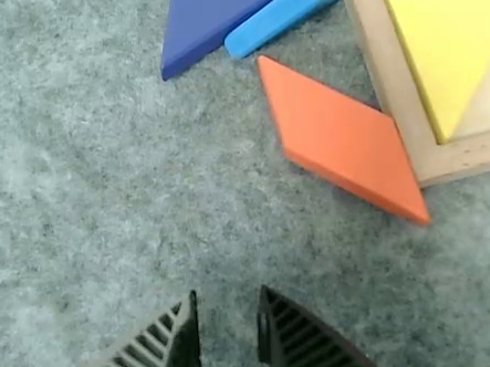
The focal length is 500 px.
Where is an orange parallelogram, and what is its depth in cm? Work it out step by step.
Location: (344, 143)
Opposite edges: (324, 178), (362, 103)
Apparent size = √((362 - 324)² + (178 - 103)²) = 84 px
True size ≈ 2.7 cm
Distance from the camera = focal length × true size / apparent size = 500 × 2.7 / 84 = 16.1 cm
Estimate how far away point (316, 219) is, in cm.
15.8
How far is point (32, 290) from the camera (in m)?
0.158
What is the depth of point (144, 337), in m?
0.110
